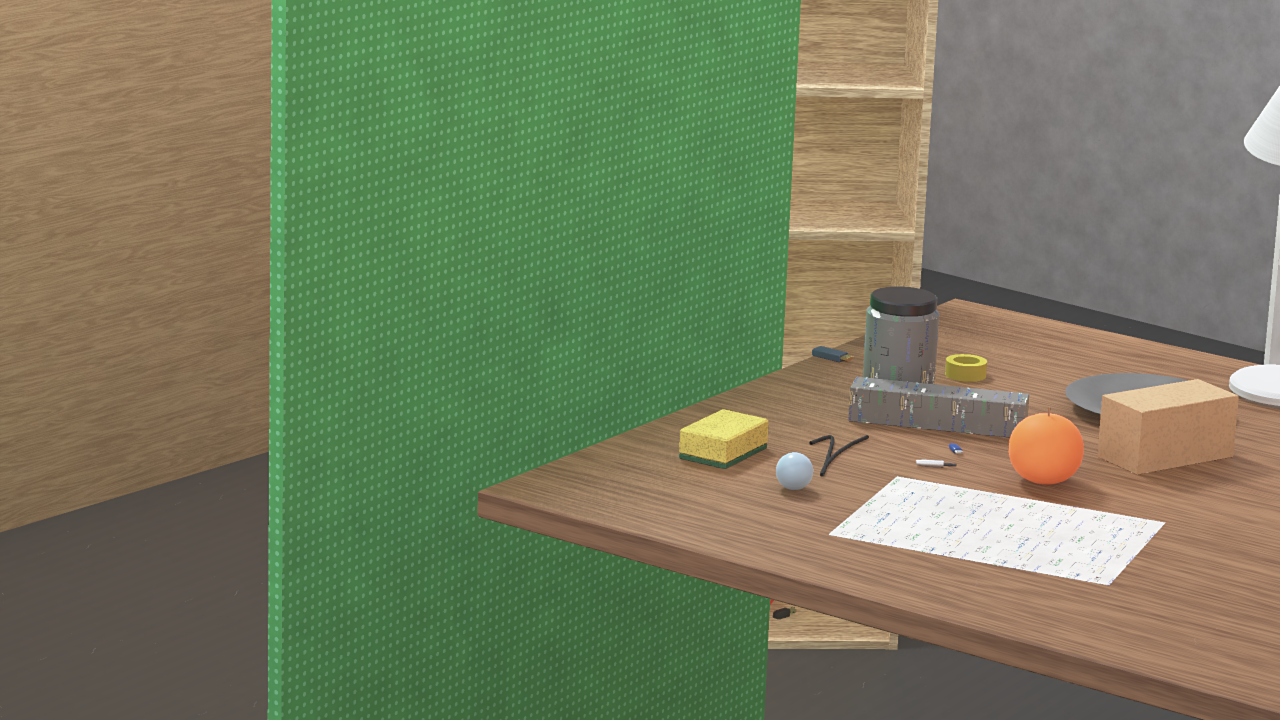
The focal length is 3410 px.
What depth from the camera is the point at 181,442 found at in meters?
6.233

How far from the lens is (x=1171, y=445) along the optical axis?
12.226ft

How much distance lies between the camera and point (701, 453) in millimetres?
3689

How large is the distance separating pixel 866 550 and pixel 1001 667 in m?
2.113

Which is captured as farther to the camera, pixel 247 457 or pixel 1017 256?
pixel 1017 256

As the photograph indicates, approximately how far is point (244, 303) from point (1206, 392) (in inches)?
112.47

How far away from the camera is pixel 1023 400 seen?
3.820 metres

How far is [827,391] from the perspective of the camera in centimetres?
396.1

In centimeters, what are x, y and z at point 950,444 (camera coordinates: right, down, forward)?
(34.3, 9.3, 377.1)

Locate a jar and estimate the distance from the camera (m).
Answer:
(901, 335), 3.865 m

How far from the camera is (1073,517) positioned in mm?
3570

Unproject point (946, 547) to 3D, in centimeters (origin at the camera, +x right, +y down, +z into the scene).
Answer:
(31.1, 19.0, 346.7)

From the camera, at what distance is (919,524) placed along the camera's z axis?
353.1 cm

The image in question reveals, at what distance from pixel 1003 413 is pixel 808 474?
315mm

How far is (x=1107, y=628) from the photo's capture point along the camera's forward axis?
326.7 centimetres

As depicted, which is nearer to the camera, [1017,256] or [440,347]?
[440,347]

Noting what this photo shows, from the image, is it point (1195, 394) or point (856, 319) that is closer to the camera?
point (1195, 394)

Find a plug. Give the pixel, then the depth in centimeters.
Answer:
[831, 354], 407.6 centimeters

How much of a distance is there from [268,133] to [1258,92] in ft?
7.205
